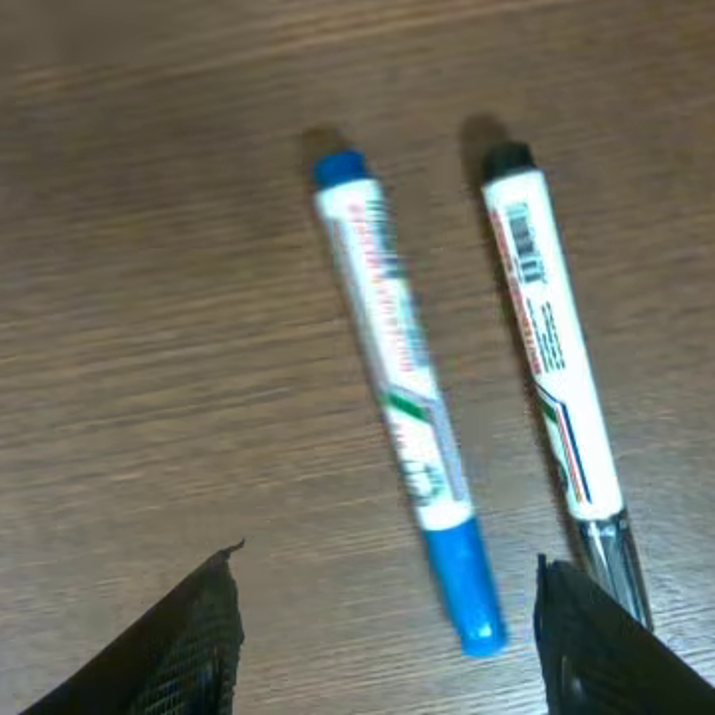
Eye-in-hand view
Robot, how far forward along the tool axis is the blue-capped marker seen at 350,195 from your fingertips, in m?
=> 0.098
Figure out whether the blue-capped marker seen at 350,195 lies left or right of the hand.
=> left
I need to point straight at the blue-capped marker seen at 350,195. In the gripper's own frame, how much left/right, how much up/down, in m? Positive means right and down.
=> (-0.011, -0.039)
